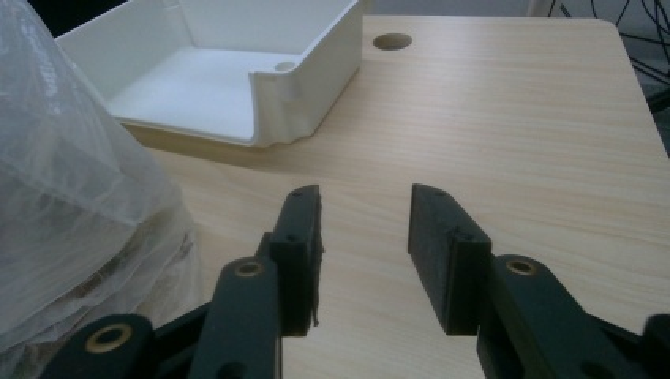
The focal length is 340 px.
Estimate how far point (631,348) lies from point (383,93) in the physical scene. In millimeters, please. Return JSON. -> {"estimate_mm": 323}
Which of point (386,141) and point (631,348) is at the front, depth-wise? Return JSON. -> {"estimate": "point (631,348)"}
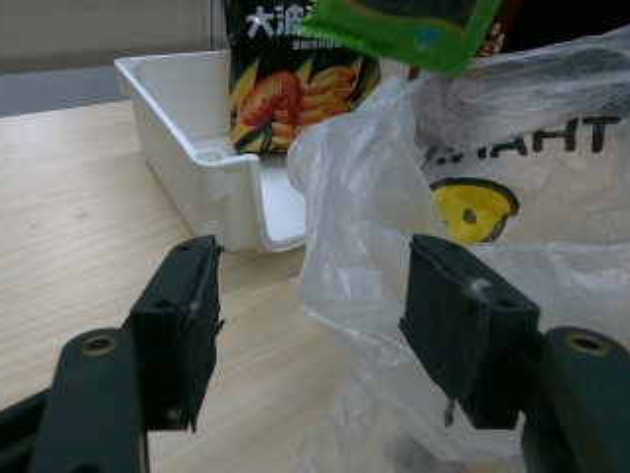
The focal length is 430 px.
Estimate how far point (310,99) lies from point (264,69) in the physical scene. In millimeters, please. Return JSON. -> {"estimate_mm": 45}
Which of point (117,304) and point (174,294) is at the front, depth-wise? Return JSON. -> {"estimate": "point (174,294)"}
